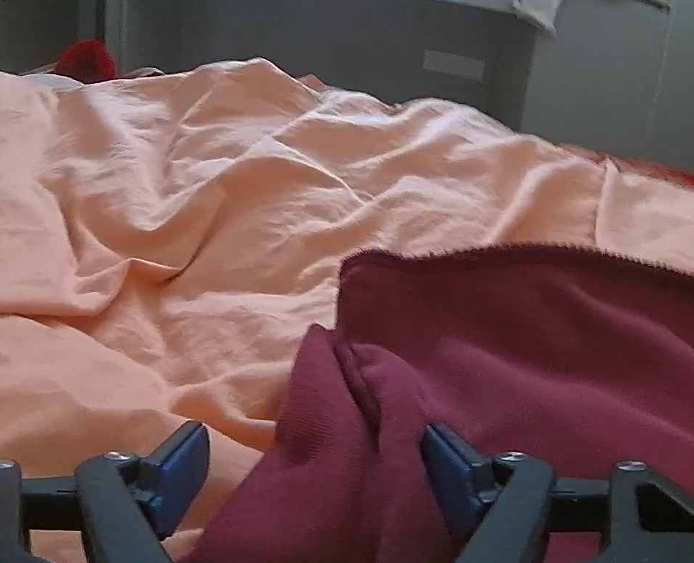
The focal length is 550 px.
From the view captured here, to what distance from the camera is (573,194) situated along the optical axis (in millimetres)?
516

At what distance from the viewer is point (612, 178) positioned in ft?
1.861

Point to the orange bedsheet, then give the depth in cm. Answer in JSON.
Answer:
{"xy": [31, 237], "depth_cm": 30.6}

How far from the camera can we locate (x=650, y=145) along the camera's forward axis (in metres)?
1.704

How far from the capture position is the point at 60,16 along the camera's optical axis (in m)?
1.912

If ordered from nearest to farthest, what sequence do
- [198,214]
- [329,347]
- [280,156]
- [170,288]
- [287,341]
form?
[329,347] → [287,341] → [170,288] → [198,214] → [280,156]

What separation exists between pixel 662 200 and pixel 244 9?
77.60 inches

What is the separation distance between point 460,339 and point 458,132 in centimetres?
41.9

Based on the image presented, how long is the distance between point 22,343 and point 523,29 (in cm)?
191.8

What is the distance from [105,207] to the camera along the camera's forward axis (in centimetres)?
40.1

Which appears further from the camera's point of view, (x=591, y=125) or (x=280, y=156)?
(x=591, y=125)

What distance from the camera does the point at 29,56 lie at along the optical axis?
1810mm

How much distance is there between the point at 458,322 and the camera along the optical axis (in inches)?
9.42

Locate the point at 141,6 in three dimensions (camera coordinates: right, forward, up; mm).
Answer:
(-719, 1680, 991)

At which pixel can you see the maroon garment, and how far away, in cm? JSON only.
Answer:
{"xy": [563, 354], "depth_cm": 22.0}

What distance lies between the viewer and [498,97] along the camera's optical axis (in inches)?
78.25

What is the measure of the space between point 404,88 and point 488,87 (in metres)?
0.353

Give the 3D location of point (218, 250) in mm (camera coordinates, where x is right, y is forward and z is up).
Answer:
(-88, 369, 22)

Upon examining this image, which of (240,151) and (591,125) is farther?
(591,125)
